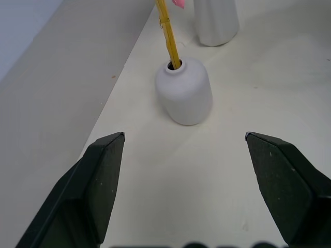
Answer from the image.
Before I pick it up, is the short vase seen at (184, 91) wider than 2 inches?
yep

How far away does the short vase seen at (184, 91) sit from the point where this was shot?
9.6 inches

